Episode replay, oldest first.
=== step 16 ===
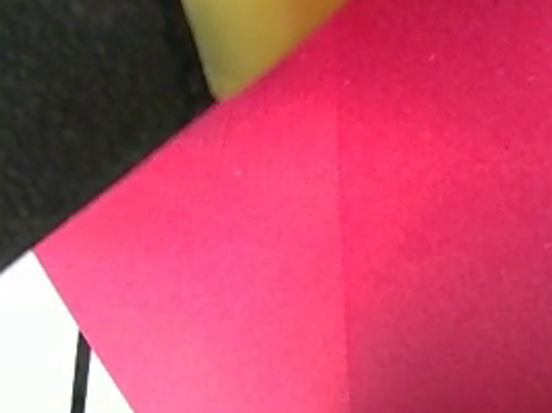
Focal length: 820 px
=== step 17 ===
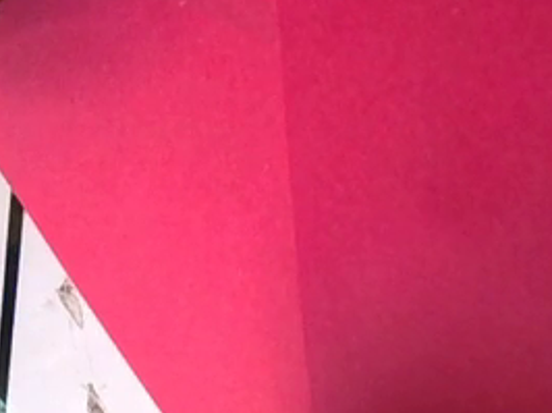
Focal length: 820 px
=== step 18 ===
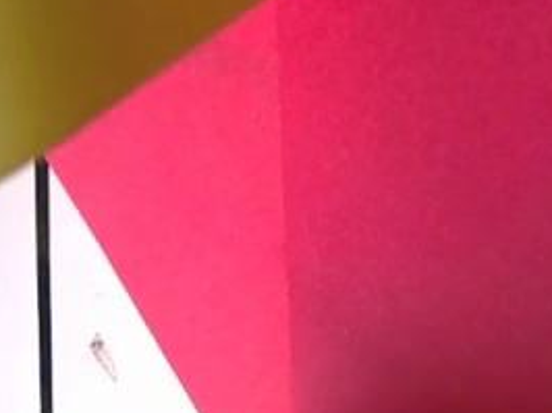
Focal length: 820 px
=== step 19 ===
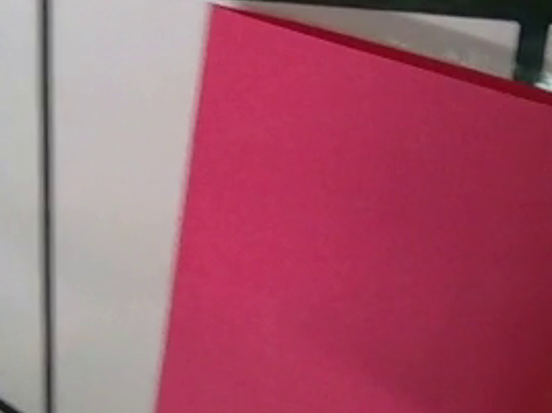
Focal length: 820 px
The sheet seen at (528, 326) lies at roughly 3.9 in from the camera.
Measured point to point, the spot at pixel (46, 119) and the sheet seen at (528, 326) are 4.2 in apart.
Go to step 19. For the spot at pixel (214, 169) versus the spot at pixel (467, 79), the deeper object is the spot at pixel (214, 169).
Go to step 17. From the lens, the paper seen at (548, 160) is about 2.6 in away.
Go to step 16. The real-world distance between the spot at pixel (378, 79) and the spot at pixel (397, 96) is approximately 0.1 in.
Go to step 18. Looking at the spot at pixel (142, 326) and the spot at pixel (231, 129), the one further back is the spot at pixel (142, 326).
